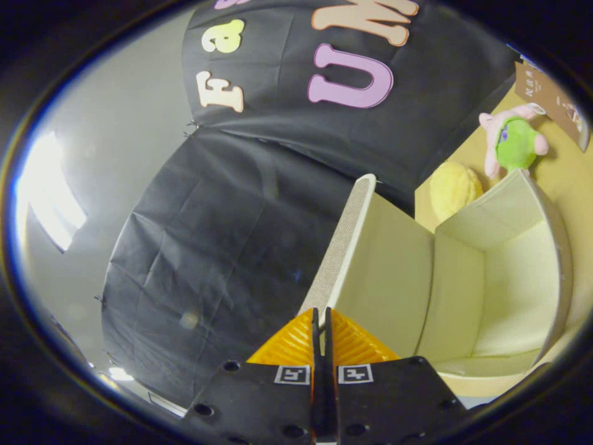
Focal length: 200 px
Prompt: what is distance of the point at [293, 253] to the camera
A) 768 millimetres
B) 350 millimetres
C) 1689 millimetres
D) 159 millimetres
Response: A

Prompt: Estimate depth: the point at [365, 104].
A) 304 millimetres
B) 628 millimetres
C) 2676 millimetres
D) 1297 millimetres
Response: B

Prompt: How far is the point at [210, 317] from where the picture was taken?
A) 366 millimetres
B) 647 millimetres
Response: B

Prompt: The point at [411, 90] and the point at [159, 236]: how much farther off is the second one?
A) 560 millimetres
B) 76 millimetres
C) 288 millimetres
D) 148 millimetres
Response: C

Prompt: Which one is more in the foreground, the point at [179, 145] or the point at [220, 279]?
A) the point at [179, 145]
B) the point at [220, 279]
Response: B

